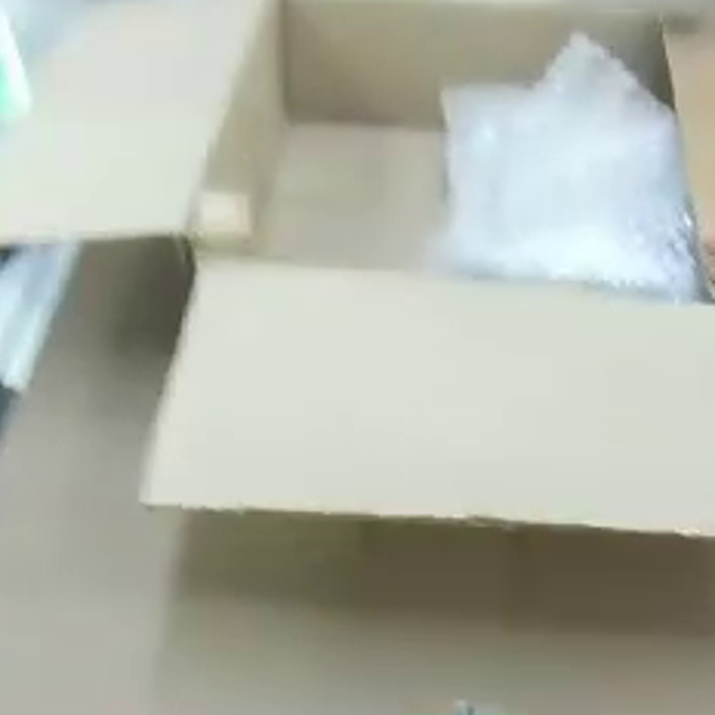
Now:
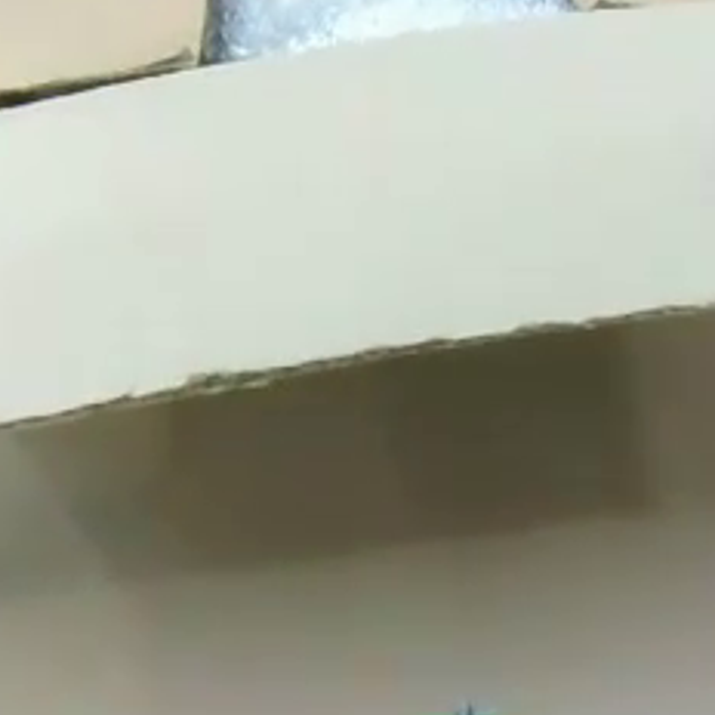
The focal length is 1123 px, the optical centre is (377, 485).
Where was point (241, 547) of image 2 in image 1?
[430, 594]
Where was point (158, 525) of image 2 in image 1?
[371, 566]
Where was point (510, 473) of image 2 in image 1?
[616, 584]
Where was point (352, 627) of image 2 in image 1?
[500, 662]
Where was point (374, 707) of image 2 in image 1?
out of view
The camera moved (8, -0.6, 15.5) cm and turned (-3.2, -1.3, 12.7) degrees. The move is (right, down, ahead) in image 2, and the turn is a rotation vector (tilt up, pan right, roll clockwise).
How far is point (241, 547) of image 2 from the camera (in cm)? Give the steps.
Match in image 1: (430, 594)
Lens distortion: small
With the camera's turn undone = (430, 594) rotated by (3.2, 1.3, -12.7) degrees = (471, 515)
Parallax in x = 471 - 241 = 230 px
Pixels from centre = 471 - 377 = 94 px
Depth = (focal length * move right - pixels from centre * move ahead) / parallax = (1123 * 8 - 94 * 15.5) / 230 = (8984 - 1457) / 230 = 7527 / 230 = 32.7 cm
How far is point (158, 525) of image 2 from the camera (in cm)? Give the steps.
Match in image 1: (371, 566)
Lens distortion: small
With the camera's turn undone = (371, 566) rotated by (3.2, 1.3, -12.7) degrees = (407, 500)
Parallax in x = 407 - 158 = 249 px
Pixels from centre = 407 - 377 = 30 px
Depth = (focal length * move right - pixels from centre * move ahead) / parallax = (1123 * 8 - 30 * 15.5) / 249 = (8984 - 465) / 249 = 8519 / 249 = 34.2 cm
